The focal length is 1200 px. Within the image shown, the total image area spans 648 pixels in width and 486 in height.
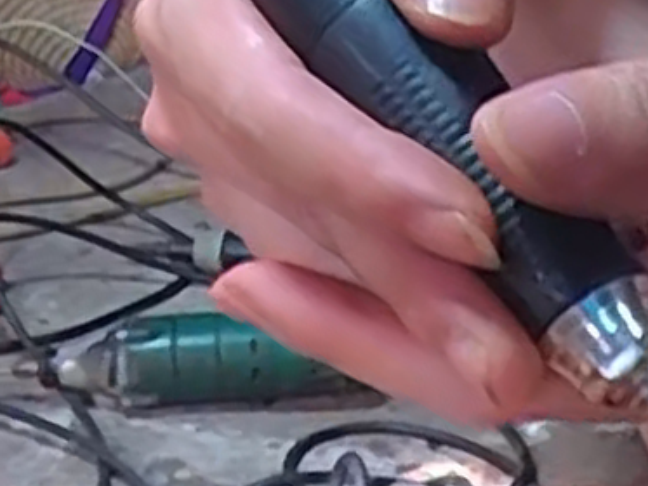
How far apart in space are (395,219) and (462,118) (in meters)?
0.020

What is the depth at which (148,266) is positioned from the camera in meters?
0.904

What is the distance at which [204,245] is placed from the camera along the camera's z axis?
86.4cm

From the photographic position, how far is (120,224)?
995mm

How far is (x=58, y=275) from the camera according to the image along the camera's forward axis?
0.906 meters

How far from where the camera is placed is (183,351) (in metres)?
0.691

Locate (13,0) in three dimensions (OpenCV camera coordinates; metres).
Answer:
(-0.505, -0.394, 1.891)

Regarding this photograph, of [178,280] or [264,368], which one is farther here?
[178,280]

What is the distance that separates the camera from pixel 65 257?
934 mm

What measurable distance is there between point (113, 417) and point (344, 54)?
53.8cm

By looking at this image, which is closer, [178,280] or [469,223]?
[469,223]

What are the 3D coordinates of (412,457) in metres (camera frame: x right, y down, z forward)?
(0.047, 0.115, 0.660)

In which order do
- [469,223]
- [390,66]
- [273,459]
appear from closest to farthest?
[469,223] → [390,66] → [273,459]

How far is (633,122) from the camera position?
169mm

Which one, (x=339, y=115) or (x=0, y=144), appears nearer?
(x=339, y=115)

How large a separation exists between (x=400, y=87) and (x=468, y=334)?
4.0 centimetres

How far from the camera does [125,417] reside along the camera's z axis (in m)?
0.699

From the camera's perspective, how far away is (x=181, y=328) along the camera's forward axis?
69.9 cm

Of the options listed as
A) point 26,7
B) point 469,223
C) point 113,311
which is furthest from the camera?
point 26,7

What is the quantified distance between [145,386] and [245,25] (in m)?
0.508

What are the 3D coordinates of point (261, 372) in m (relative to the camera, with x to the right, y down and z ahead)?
(-0.036, 0.074, 0.694)

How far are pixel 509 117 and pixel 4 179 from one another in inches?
39.02

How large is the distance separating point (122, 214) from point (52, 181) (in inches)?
6.64
